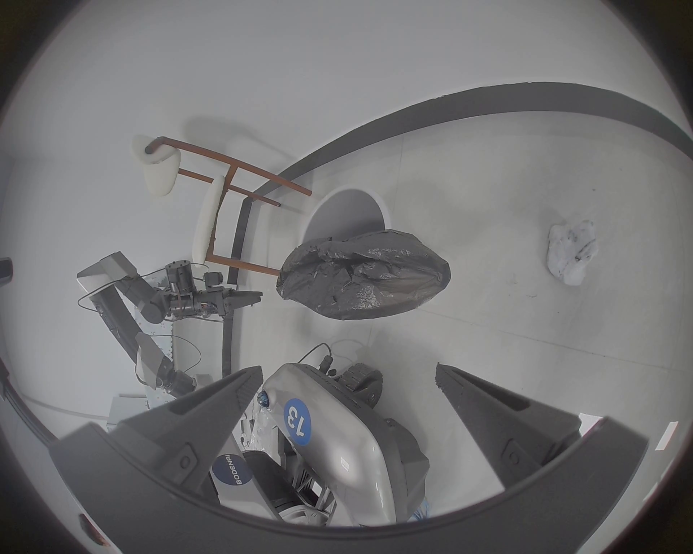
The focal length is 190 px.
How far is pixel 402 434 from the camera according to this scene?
310 millimetres

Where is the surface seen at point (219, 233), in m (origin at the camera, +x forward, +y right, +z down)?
(1.383, -1.075, -0.376)

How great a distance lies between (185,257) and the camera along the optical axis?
44.42 inches

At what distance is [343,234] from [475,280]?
0.305m

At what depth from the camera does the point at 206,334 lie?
1388 millimetres

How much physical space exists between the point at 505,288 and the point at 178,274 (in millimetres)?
652

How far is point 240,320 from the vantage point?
1.397 metres

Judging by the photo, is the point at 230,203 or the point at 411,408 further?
the point at 230,203

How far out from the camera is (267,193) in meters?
1.265

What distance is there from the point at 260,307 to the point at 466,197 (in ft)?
3.866

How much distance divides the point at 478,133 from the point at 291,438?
32.84 inches

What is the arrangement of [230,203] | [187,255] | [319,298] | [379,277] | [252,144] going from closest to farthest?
[379,277]
[319,298]
[252,144]
[187,255]
[230,203]

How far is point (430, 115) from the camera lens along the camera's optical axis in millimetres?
396

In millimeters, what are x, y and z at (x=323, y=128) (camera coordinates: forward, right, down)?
(551, -76, -526)

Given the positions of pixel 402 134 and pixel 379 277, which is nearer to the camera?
pixel 379 277

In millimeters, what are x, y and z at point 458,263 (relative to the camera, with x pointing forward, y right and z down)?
(373, 249, -30)

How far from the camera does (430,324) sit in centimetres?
40.4

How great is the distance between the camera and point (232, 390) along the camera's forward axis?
0.056 m

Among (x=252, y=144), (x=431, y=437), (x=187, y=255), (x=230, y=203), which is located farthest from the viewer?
(x=230, y=203)

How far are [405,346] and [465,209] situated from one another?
360 millimetres

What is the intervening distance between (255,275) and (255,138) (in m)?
0.870

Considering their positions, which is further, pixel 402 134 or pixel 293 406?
pixel 402 134

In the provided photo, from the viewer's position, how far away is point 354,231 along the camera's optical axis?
414 mm
